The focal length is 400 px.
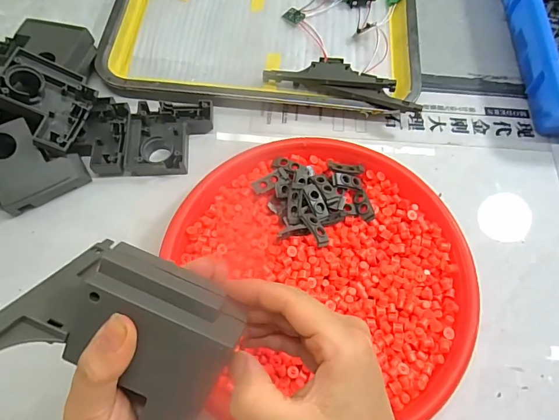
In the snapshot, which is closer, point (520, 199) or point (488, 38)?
point (520, 199)

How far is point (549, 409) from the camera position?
0.316 metres

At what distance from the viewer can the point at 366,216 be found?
1.172 ft

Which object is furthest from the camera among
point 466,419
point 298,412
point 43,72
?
point 43,72

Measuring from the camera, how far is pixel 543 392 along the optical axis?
0.320 m

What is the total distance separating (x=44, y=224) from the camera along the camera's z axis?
36.9cm

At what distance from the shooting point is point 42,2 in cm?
49.2

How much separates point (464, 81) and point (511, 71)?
6.4cm

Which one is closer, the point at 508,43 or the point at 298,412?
the point at 298,412

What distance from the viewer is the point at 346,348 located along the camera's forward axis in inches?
7.16

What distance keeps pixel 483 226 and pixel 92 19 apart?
49.7cm

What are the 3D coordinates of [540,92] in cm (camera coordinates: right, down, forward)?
(27.2, -12.2, 41.5)

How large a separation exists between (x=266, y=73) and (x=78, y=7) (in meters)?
0.260

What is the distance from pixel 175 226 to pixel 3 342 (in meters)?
0.172

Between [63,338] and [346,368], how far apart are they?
134mm

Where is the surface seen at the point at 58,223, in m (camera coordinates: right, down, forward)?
(-0.206, 0.012, 0.371)

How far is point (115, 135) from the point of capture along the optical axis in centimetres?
39.7

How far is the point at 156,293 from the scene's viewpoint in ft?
0.621

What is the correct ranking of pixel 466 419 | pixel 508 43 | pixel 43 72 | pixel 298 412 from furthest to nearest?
pixel 508 43, pixel 43 72, pixel 466 419, pixel 298 412

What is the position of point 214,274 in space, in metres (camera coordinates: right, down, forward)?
(-0.037, 0.036, 0.225)

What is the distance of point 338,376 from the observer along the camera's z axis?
0.583 feet

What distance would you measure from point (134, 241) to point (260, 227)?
12.3cm

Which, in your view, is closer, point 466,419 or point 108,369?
point 108,369
